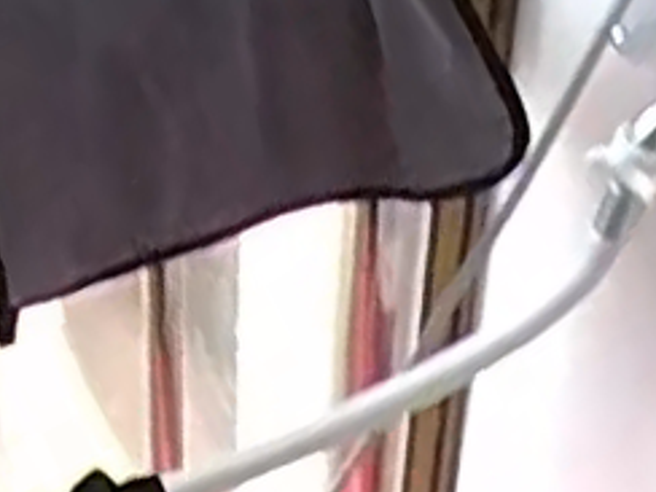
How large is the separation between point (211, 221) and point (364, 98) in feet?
0.322

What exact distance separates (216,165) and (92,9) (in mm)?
102

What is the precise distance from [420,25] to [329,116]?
6.1cm

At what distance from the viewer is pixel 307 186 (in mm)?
786

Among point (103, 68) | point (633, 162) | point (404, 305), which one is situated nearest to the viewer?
point (633, 162)

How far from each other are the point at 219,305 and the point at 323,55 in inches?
6.82

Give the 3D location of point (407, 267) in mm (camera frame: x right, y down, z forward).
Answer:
(43, 12, 870)

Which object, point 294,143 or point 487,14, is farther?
point 487,14

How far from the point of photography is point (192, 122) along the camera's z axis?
0.770 metres

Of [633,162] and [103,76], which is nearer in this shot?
[633,162]

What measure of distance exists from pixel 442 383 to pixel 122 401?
0.553 m

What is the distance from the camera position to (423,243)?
851 millimetres

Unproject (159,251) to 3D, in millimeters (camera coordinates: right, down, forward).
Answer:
(-81, 3, 775)

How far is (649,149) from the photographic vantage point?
2.188 ft

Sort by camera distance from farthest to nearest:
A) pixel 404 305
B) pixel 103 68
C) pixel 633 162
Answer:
pixel 404 305
pixel 103 68
pixel 633 162

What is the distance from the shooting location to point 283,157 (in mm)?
775

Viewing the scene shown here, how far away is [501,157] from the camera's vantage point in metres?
0.802

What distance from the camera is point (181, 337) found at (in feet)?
2.882

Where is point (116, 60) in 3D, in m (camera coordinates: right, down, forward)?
(-0.098, -0.086, 0.742)

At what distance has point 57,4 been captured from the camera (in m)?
0.708

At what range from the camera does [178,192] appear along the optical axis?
780 millimetres

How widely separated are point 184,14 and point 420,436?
403mm
